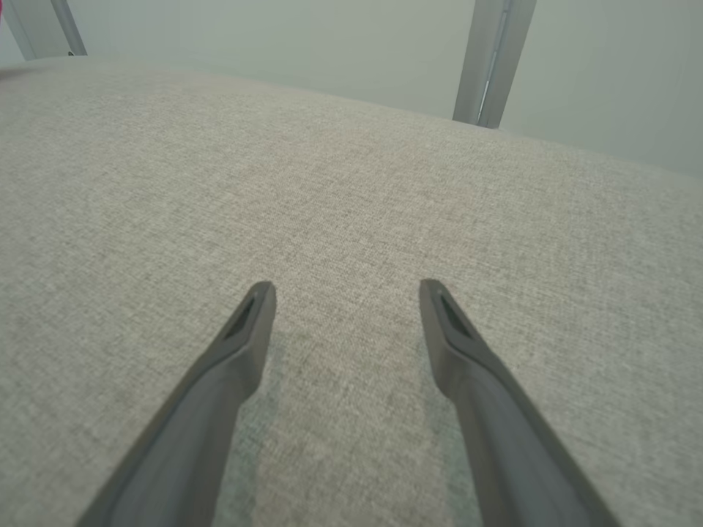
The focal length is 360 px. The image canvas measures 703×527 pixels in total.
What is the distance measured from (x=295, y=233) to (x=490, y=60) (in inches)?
18.21

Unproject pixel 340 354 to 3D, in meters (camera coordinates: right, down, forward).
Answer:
(-0.003, 0.027, 0.107)

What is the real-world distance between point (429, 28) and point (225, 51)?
1.262ft

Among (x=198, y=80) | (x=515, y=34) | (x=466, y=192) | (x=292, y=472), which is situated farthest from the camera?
(x=515, y=34)

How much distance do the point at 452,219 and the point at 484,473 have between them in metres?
0.107

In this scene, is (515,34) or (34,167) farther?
(515,34)

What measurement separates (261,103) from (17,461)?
9.44 inches

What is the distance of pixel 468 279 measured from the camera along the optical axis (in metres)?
0.130

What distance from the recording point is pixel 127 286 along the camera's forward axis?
0.405 ft

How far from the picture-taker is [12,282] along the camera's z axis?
0.125 m

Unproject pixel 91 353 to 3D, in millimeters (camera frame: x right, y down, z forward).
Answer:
(-79, 27, 105)

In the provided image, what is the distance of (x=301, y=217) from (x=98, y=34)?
0.973 metres

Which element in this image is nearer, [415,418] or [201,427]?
[201,427]

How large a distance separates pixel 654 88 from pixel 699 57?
4.7 centimetres

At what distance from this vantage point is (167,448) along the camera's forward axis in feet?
0.197

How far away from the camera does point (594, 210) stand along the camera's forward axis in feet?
0.543

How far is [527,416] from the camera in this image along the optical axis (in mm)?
68

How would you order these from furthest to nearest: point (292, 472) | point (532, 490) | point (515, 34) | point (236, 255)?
point (515, 34)
point (236, 255)
point (292, 472)
point (532, 490)

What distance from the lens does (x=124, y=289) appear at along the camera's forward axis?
0.122 metres

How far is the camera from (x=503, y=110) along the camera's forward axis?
1.670 ft

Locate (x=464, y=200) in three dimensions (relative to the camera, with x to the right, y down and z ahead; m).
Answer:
(0.051, -0.029, 0.166)

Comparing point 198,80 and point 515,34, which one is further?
point 515,34

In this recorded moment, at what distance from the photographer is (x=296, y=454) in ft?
0.286
